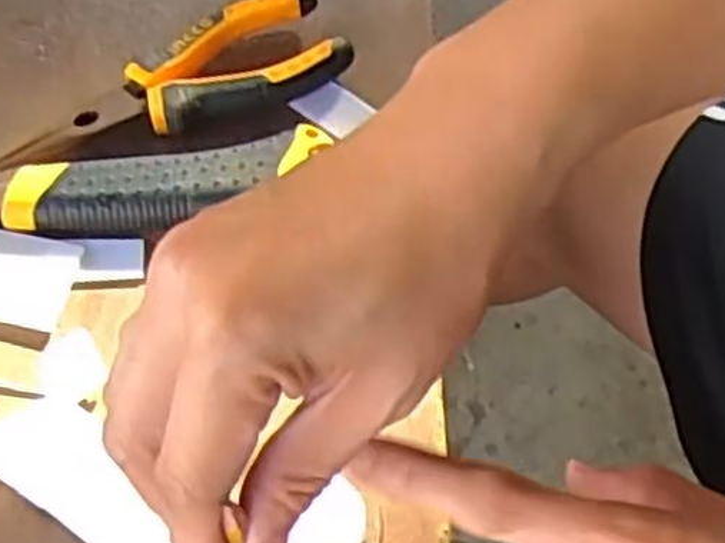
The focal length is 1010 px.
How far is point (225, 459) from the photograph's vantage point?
254mm

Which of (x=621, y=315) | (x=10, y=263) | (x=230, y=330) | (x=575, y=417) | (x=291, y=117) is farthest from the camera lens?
(x=575, y=417)

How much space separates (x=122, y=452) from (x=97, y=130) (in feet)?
0.631

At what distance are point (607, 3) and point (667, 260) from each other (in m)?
0.249

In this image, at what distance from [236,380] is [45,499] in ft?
0.466

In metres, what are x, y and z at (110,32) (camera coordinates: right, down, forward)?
(-0.117, -0.111, 0.471)

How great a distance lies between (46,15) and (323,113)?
140 millimetres

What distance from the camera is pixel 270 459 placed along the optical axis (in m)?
0.273

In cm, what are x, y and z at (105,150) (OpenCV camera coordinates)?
(-10.7, -5.0, 42.3)

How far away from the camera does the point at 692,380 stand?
51.7cm

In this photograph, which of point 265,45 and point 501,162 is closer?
point 501,162

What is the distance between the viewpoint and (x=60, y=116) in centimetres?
43.8

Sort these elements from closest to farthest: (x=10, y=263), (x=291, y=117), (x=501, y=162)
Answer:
1. (x=501, y=162)
2. (x=10, y=263)
3. (x=291, y=117)

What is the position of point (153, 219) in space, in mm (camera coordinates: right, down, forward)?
(-85, -21, 413)

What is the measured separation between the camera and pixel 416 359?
26.2 cm

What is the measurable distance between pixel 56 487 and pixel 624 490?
0.192 metres

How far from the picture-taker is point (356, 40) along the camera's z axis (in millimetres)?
478

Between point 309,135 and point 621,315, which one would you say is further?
point 621,315

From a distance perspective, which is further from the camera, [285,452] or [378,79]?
[378,79]

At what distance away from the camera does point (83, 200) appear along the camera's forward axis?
0.408m

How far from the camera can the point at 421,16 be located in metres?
0.492

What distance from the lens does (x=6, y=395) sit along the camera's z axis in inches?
14.99

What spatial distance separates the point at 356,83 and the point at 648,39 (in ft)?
0.680
